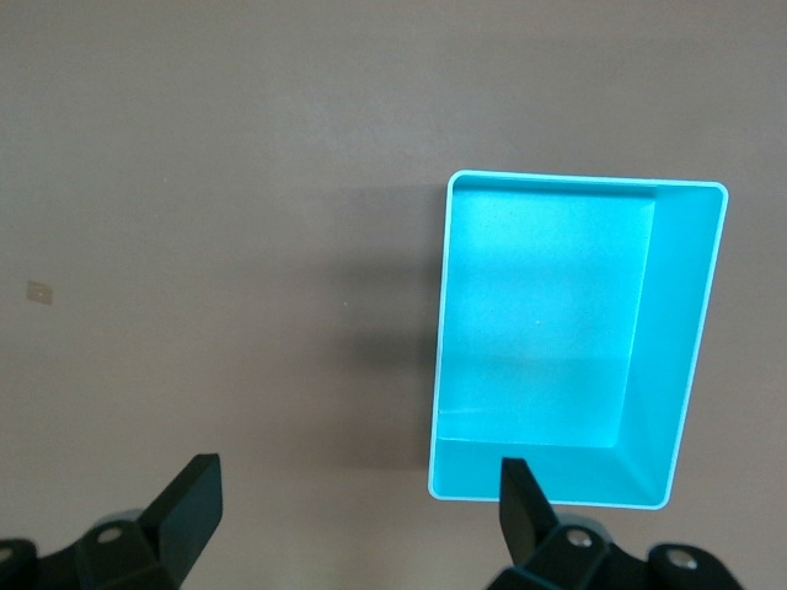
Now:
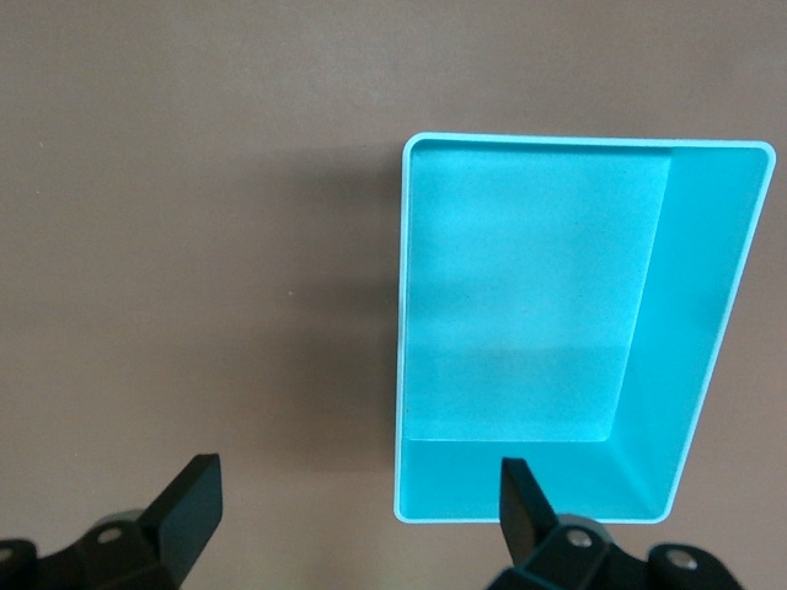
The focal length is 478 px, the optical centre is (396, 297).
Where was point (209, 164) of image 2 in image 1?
[290, 198]
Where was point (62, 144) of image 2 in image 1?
[179, 181]
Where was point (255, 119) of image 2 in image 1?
[329, 165]
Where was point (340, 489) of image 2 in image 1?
[376, 487]
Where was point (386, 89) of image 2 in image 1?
[432, 144]
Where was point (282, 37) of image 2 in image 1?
[354, 105]
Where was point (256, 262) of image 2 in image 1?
[320, 278]
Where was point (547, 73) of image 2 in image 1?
[556, 134]
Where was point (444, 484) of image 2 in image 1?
[472, 473]
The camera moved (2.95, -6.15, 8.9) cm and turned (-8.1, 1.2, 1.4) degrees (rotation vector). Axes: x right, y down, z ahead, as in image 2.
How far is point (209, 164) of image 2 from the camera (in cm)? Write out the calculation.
Match in image 1: (290, 198)
Lens distortion: small
Corrected for the turn = (290, 198) rotated by (8.1, -1.2, -1.4) degrees = (272, 127)
Shift in x = 272 - 209 = 63 px
Pixels from centre = 272 - 396 = -124 px
Depth = (focal length * move right - pixels from centre * move ahead) / shift = (478 * 2.95 - (-124) * 8.9) / 63 = (1410.1 - (-1103.6)) / 63 = 2513.7 / 63 = 39.9 cm
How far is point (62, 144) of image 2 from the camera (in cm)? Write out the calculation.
Match in image 1: (179, 181)
Lens distortion: small
Corrected for the turn = (179, 181) rotated by (8.1, -1.2, -1.4) degrees = (153, 111)
Shift in x = 153 - 62 = 91 px
Pixels from centre = 153 - 396 = -243 px
Depth = (focal length * move right - pixels from centre * move ahead) / shift = (478 * 2.95 - (-243) * 8.9) / 91 = (1410.1 - (-2162.7)) / 91 = 3572.8 / 91 = 39.3 cm
